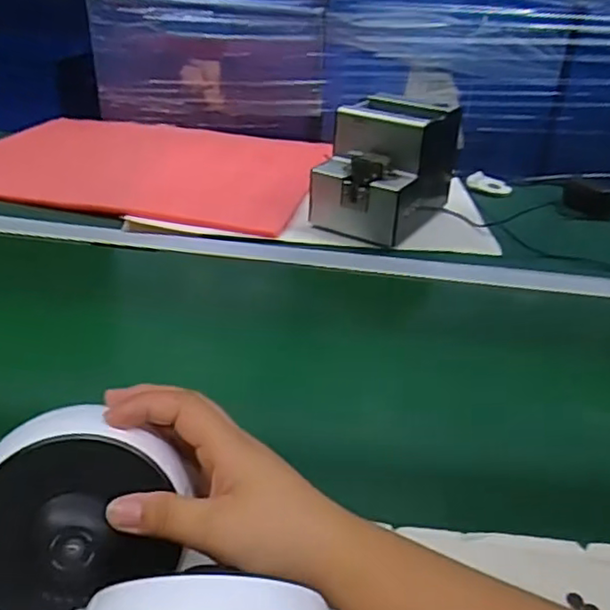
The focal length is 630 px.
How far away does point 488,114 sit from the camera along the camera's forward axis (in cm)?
110.2

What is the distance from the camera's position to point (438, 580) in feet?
0.88

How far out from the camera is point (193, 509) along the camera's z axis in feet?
0.93

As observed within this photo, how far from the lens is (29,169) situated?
3.127 ft

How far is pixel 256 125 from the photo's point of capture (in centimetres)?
114.8

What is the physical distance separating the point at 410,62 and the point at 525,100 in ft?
0.69

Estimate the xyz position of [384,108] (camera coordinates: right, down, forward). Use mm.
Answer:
(105, -258, 826)

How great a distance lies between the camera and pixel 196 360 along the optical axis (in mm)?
1272

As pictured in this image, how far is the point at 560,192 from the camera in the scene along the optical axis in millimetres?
965

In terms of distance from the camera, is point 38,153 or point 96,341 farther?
point 96,341

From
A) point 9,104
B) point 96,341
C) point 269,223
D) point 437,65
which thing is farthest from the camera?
point 9,104

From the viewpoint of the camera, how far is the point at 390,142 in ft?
2.57

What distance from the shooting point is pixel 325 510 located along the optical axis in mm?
287

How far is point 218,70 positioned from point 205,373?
58.0 cm

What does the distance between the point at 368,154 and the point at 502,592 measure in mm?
589

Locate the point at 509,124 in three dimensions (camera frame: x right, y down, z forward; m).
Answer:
(0.363, -0.319, 1.109)

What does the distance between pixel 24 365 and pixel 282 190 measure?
64.5 cm

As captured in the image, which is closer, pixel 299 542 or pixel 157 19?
pixel 299 542

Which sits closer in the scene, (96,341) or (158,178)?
(158,178)

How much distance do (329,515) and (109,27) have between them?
1.05m

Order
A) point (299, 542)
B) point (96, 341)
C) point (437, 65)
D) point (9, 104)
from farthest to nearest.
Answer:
1. point (9, 104)
2. point (96, 341)
3. point (437, 65)
4. point (299, 542)

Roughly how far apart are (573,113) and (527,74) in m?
0.11

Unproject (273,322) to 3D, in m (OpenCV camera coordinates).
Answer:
(-0.065, 0.036, 1.289)
